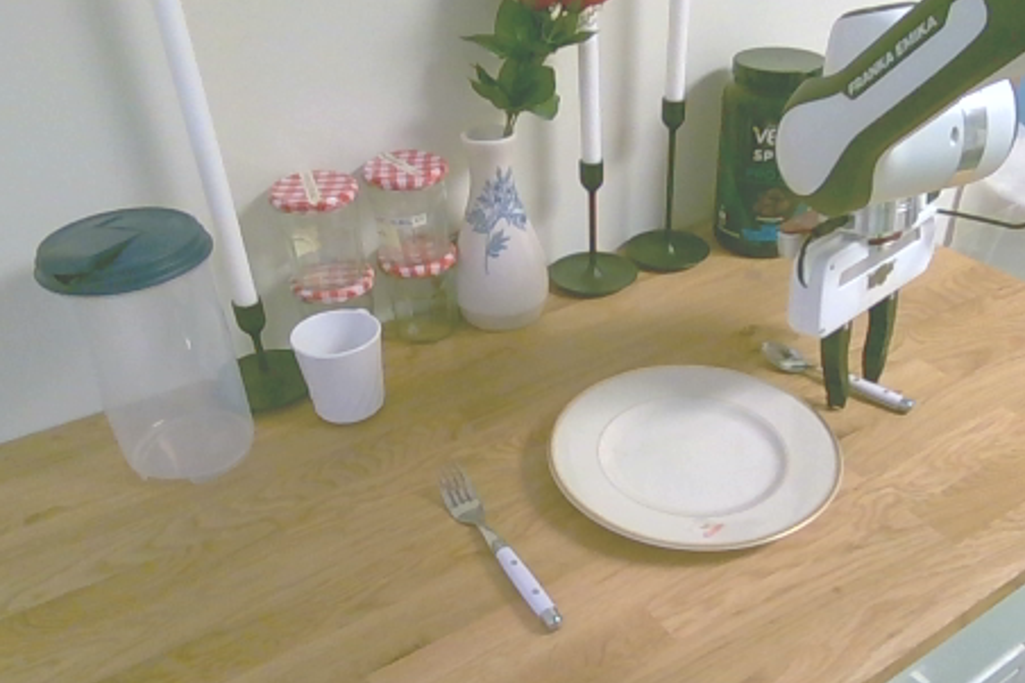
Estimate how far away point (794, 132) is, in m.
0.64
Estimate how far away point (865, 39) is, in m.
0.69
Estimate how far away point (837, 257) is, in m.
0.75
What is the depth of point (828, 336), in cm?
81.9
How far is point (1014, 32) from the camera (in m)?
0.48
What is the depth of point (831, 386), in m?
0.85
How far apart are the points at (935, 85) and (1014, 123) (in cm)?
15.3
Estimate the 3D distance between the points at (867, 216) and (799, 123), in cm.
15.5
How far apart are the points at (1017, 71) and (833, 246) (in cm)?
25.7
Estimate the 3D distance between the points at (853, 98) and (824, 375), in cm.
31.7
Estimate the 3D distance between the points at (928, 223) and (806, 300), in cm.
17.9
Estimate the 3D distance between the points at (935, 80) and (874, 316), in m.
0.37
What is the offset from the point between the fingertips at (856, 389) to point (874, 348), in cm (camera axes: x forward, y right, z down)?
0.3, 1.9, -4.1
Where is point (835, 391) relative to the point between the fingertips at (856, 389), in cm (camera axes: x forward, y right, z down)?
-3.5, -3.0, 0.3
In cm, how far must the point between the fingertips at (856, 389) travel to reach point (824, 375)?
5.7
